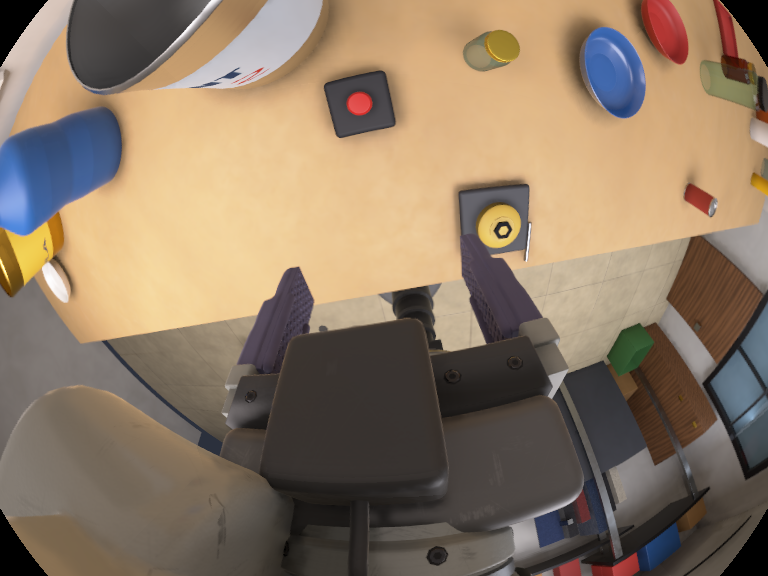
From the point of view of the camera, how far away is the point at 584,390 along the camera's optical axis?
2223 millimetres

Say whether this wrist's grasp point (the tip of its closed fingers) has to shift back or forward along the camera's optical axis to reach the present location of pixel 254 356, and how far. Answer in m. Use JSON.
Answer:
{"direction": "back", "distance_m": 0.059}

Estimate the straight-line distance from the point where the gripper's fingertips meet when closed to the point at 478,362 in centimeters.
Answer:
9.9

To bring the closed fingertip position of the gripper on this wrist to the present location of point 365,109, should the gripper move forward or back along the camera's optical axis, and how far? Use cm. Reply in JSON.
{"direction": "forward", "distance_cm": 15.4}

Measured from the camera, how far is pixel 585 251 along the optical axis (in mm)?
512

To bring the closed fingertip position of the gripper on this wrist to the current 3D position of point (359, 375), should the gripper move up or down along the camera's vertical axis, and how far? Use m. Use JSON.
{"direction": "down", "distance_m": 0.027}

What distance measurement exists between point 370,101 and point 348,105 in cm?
3.1

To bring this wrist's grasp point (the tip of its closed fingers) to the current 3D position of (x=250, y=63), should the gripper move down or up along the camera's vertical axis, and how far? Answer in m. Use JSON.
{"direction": "up", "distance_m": 0.236}

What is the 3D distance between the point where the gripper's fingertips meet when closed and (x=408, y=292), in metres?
0.832

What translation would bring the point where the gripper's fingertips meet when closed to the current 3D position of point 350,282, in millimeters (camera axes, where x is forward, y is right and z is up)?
(390, -68, 0)

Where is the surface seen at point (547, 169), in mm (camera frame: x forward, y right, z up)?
(402, 307, 223)

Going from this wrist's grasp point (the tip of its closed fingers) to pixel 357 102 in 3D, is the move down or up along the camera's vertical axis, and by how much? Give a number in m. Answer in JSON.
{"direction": "up", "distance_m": 0.245}

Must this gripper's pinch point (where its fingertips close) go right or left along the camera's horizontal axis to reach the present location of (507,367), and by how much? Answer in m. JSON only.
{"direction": "right", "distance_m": 0.034}

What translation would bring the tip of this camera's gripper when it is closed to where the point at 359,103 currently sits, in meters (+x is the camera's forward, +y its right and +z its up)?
(0.148, -0.033, 0.243)

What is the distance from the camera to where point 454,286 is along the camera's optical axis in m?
1.639

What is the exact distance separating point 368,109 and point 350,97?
0.031 meters

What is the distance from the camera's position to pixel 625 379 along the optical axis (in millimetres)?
2235

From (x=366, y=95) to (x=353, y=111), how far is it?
1.17 inches

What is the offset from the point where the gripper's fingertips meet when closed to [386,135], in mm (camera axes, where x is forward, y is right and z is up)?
(218, 5, 231)

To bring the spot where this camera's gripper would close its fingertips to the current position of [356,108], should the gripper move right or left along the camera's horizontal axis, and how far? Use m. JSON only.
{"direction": "left", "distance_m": 0.037}
